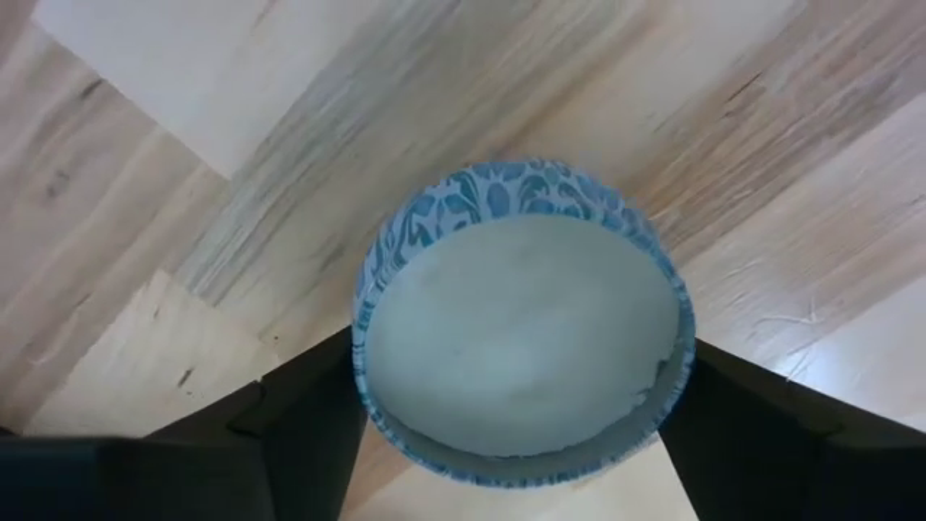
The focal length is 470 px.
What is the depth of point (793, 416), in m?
0.06
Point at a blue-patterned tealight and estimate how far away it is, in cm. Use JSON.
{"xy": [525, 317], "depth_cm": 8.4}
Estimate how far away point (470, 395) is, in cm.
8.9
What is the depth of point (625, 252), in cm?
7.8
